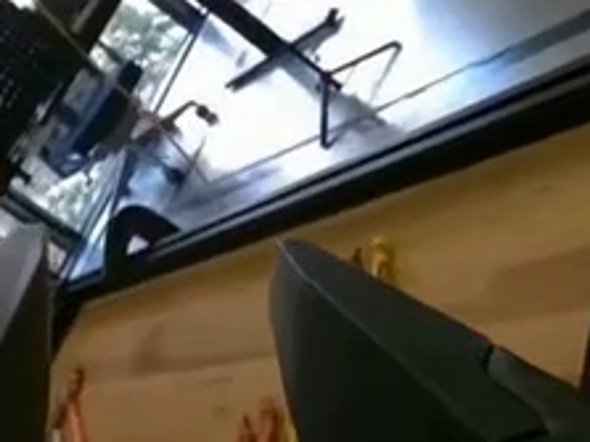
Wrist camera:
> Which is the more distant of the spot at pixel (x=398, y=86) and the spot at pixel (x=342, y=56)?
spot at pixel (x=342, y=56)
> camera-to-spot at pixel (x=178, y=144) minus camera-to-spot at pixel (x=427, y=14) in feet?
3.2
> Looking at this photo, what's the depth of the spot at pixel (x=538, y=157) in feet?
1.4
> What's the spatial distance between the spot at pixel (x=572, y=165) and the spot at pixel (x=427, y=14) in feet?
8.1
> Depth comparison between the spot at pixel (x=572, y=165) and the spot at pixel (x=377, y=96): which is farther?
spot at pixel (x=377, y=96)
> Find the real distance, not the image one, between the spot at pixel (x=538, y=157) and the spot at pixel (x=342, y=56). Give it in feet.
8.9
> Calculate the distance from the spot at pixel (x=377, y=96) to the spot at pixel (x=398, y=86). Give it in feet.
0.3
